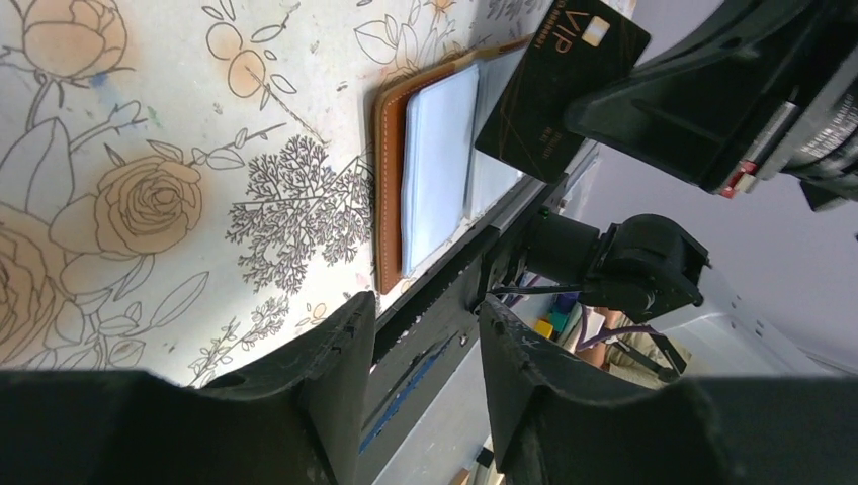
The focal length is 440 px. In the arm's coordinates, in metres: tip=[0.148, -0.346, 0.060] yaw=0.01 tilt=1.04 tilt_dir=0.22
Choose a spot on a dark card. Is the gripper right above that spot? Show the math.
Dark card: pixel (588, 42)
Going straight down, the gripper lands at: (314, 252)
Error right in the picture ≈ 0.139 m
Error up in the picture ≈ 0.054 m
Picture right, in the arm's axes = (cos(yaw), sin(yaw)) = (cos(0.01), sin(0.01)) = (1.000, 0.010)
Picture up, in the arm's axes = (-sin(yaw), cos(yaw)) = (-0.010, 1.000)
Move = error right · picture right + error up · picture up = 0.139 · (1.000, 0.010) + 0.054 · (-0.010, 1.000) = (0.138, 0.055) m
Target = tip + move = (0.148, -0.346) + (0.138, 0.055) = (0.286, -0.291) m
Distance to move = √(0.138² + 0.055²) = 0.149 m
Lined up (within 0.02 m)? 0.149 ≥ 0.02, so no
